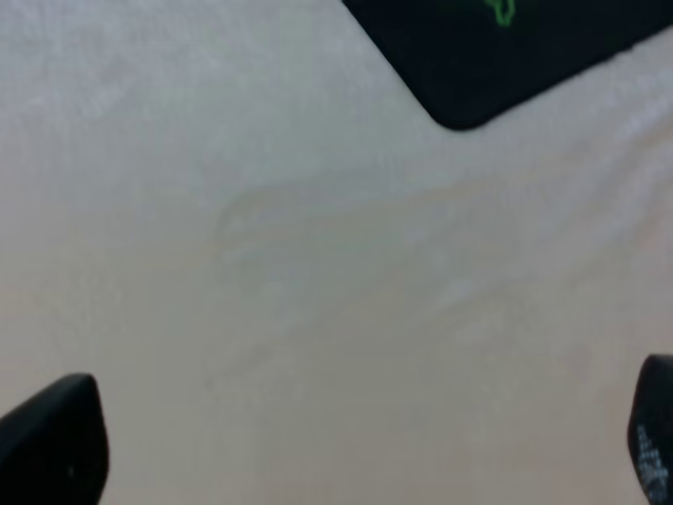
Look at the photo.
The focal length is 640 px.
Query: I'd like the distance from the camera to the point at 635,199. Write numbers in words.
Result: thirty-eight centimetres
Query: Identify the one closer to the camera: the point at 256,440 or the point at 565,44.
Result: the point at 256,440
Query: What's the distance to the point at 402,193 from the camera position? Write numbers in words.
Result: thirty-eight centimetres
